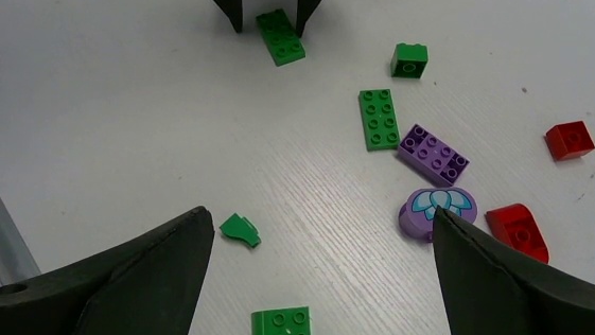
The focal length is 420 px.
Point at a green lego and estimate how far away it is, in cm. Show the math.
Pixel: (281, 330)
Edge pixels: (253, 333), (309, 328)
Size in pixels = √((309 − 253)² + (333 − 328)²) = 56 px
Actual size ≈ 4.5 cm
Distance = focal length × actual size ÷ size in pixels = 420 × 4.5 ÷ 56 = 33.8 cm
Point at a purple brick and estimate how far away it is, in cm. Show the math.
Pixel: (422, 152)
Edge pixels: (405, 138), (458, 177)
Size in pixels = √((458 − 405)² + (177 − 138)²) = 66 px
Actual size ≈ 6.1 cm
Distance = focal length × actual size ÷ size in pixels = 420 × 6.1 ÷ 66 = 38.8 cm
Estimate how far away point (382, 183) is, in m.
0.397
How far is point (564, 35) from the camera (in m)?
0.485
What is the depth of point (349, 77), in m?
0.438
